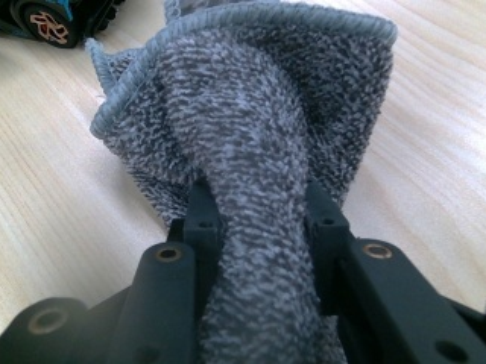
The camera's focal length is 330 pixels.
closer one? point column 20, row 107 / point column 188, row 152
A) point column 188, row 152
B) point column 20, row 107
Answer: A) point column 188, row 152
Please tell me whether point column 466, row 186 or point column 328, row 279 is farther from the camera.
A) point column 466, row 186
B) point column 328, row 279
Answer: A) point column 466, row 186
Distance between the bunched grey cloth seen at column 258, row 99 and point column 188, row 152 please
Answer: 0.9 inches
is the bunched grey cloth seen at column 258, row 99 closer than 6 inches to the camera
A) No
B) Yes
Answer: B) Yes
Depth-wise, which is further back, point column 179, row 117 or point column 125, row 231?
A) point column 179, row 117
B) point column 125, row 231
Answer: B) point column 125, row 231
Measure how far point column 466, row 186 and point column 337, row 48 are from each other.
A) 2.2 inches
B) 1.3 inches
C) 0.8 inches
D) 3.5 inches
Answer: D) 3.5 inches
